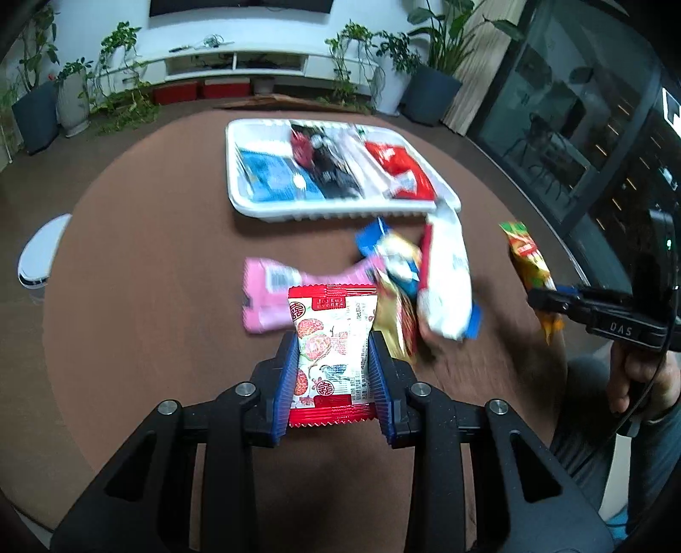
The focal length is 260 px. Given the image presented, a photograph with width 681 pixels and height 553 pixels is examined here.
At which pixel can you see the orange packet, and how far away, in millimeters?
(528, 264), 180 millimeters

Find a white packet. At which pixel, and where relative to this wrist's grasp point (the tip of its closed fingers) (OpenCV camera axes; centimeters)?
[447,281], offset (9.3, -2.7, 6.4)

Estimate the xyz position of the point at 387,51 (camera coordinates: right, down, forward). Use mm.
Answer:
(416, -1655, 1412)

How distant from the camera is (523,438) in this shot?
0.05 meters

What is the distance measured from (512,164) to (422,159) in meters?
2.52

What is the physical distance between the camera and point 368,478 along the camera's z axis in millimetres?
133

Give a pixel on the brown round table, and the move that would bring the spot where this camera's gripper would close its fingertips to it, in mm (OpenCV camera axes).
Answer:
(149, 264), offset (-156, -41, 55)

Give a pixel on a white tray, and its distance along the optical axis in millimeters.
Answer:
(341, 209), 240 millimeters

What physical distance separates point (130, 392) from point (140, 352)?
3.1 cm

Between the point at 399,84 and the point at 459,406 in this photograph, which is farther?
the point at 399,84

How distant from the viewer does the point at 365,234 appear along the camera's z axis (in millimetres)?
228

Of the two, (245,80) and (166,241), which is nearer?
(166,241)

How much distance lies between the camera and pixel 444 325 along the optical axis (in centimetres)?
16.2

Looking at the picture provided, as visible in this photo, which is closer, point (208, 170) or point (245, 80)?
point (208, 170)

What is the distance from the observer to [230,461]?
0.05 m

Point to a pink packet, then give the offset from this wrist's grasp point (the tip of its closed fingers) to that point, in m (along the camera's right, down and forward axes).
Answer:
(273, 298), offset (-0.039, -0.017, 0.042)

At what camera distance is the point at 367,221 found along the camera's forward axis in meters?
0.27

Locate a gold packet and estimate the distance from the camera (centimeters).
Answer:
(400,328), 17.0 centimeters

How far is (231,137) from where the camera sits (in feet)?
0.89

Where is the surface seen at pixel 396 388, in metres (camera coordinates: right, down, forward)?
(0.021, 0.038, 0.078)

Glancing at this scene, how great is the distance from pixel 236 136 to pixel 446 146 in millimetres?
2026

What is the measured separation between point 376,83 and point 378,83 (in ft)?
0.04

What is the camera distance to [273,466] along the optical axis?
0.13 m
